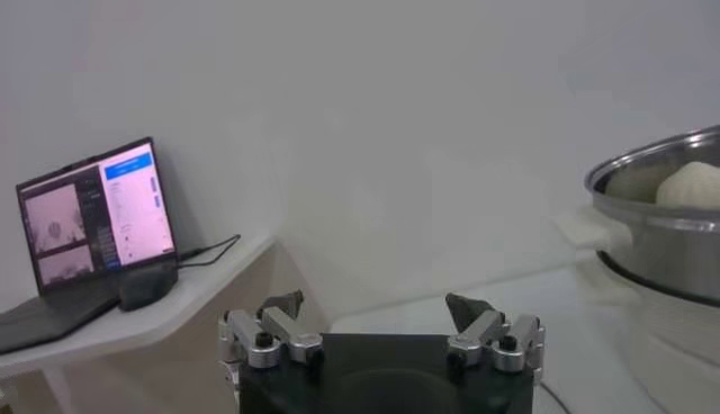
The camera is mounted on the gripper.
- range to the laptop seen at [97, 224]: 745 mm
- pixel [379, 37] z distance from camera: 617 mm
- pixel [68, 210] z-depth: 763 mm
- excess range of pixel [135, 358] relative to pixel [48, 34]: 156 mm
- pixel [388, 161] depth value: 658 mm
